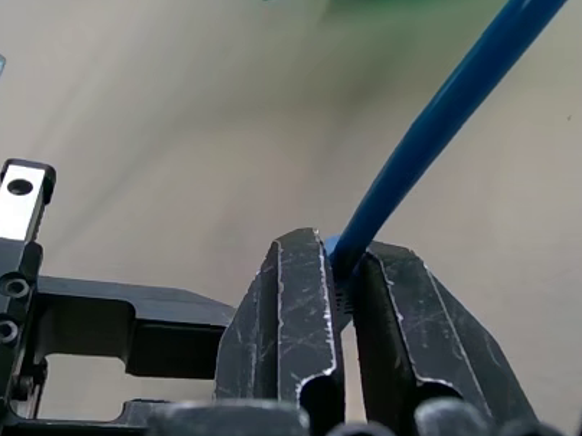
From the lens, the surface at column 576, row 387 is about 0.119 m away.
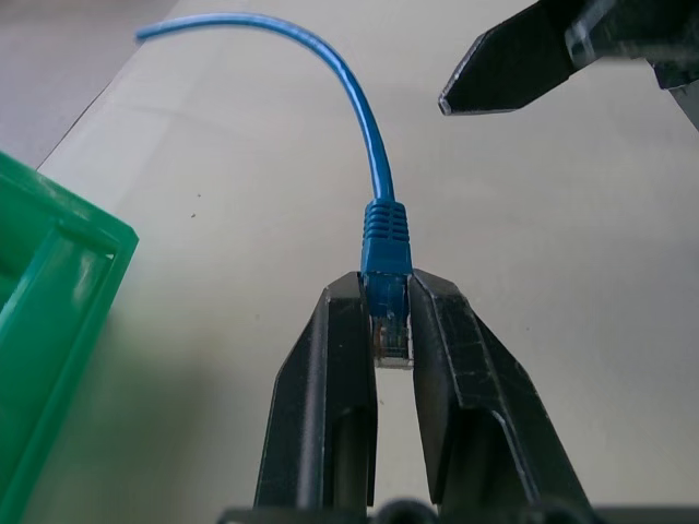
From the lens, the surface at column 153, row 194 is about 0.229 m away.
